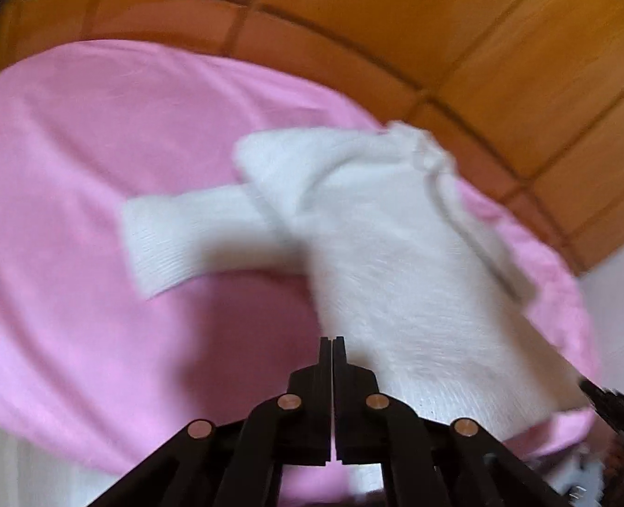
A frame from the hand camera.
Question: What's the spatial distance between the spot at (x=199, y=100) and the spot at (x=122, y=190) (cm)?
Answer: A string stretched from the spot at (x=199, y=100) to the spot at (x=122, y=190) would measure 18.5 centimetres.

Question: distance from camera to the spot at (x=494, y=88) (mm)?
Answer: Looking through the camera, the spot at (x=494, y=88) is about 428 millimetres away.

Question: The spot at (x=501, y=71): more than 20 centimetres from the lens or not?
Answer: yep

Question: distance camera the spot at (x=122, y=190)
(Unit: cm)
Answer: The spot at (x=122, y=190) is at a depth of 21.6 centimetres.

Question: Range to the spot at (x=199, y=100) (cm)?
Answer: The spot at (x=199, y=100) has a depth from the camera of 32.6 centimetres.

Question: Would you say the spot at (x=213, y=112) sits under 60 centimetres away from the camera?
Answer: yep

